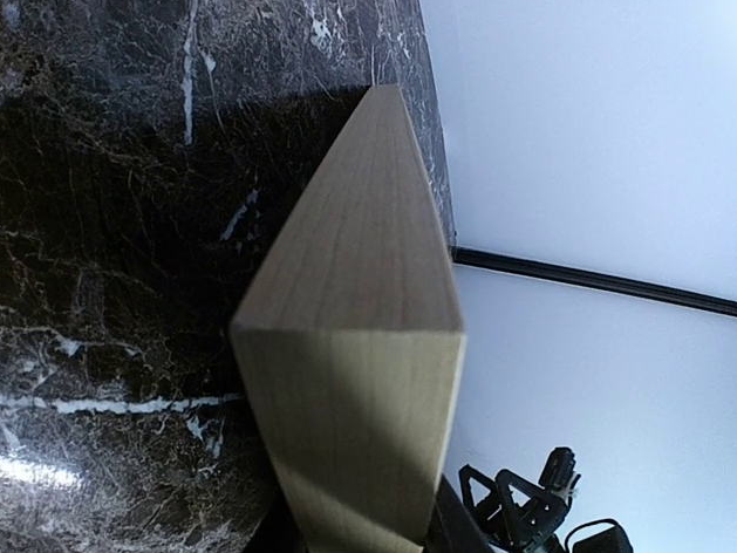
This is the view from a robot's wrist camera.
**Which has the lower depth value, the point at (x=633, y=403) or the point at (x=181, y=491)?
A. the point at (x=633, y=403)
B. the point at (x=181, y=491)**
B.

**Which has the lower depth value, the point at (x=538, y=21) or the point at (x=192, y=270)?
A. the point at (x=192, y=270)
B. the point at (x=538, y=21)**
A.

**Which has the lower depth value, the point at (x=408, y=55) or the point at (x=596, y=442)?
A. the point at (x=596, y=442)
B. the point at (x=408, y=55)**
B.

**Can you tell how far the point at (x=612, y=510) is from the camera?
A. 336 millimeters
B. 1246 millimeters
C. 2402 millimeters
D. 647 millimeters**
D.

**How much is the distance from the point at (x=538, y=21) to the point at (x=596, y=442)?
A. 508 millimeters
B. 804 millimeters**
B.

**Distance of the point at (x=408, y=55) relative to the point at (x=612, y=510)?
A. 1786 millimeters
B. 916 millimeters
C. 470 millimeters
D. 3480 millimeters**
B.

